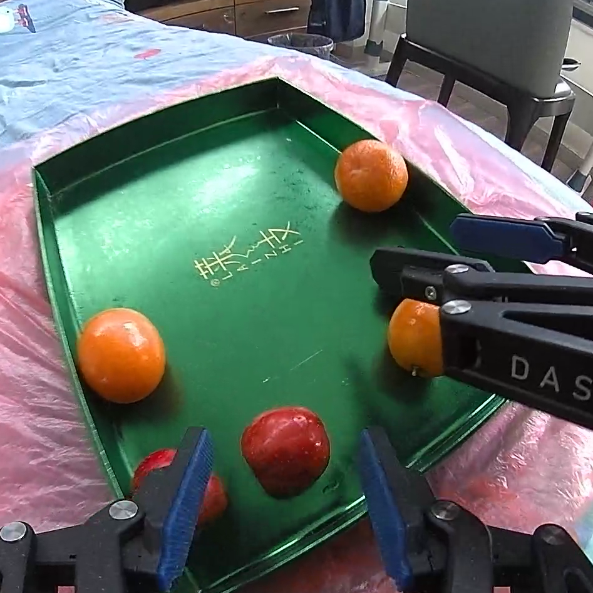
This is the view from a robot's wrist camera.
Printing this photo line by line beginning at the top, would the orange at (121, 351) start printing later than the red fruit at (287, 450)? no
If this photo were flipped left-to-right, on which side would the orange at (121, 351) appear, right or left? right
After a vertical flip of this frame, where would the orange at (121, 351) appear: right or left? left
